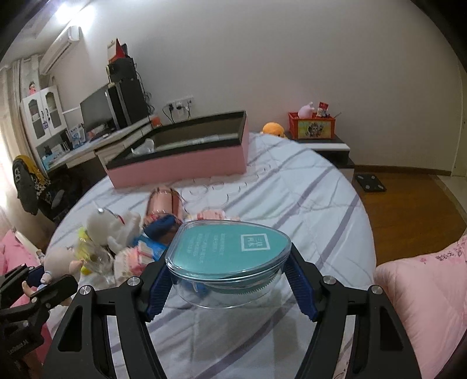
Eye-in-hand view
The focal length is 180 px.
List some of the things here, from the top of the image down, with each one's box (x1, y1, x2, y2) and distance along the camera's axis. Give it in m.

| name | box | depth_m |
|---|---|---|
| black computer monitor | [80, 85, 114, 132] | 1.183 |
| white plush toy | [298, 102, 315, 119] | 1.063 |
| pink storage box | [106, 111, 249, 188] | 0.254 |
| red toy box | [288, 113, 335, 139] | 1.077 |
| orange plush toy | [262, 122, 287, 138] | 1.072 |
| black bathroom scale | [355, 174, 386, 192] | 1.216 |
| white plush toy | [86, 208, 141, 254] | 0.162 |

